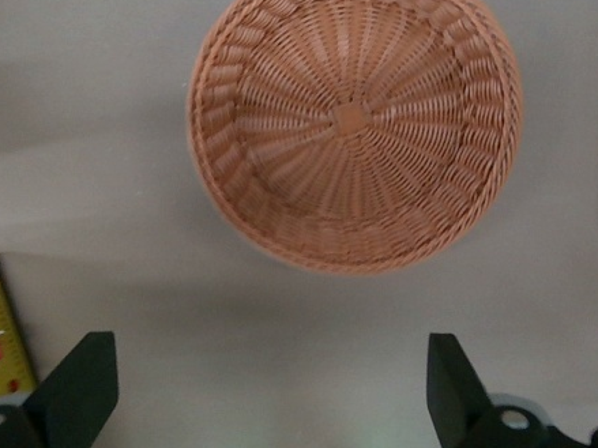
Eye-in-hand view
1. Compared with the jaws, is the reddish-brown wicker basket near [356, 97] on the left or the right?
right
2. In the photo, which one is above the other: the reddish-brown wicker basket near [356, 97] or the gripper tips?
the reddish-brown wicker basket near [356, 97]
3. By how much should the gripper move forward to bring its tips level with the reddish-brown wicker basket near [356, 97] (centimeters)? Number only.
35.1
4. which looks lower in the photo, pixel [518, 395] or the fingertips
pixel [518, 395]
